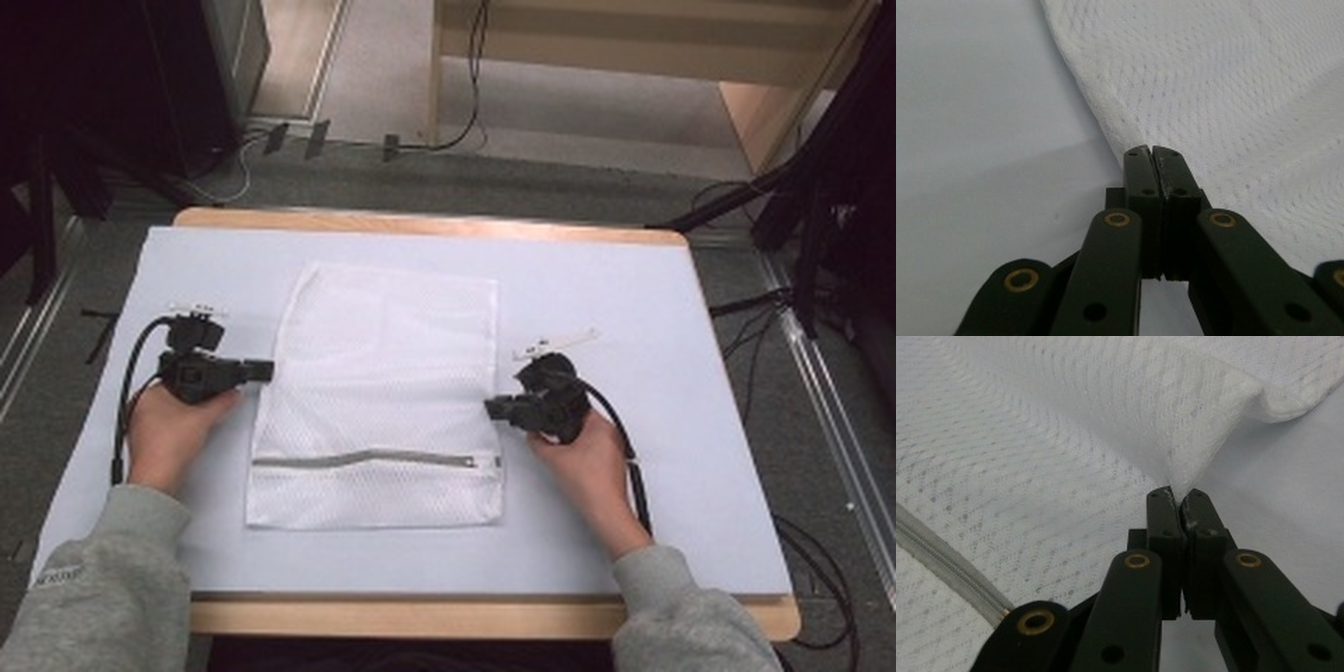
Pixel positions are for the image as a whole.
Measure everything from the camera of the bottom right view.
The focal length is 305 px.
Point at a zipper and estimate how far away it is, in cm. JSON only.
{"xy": [924, 546], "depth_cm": 13.8}
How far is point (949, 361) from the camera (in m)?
0.207
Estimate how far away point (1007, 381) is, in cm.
18.4
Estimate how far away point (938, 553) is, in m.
0.134
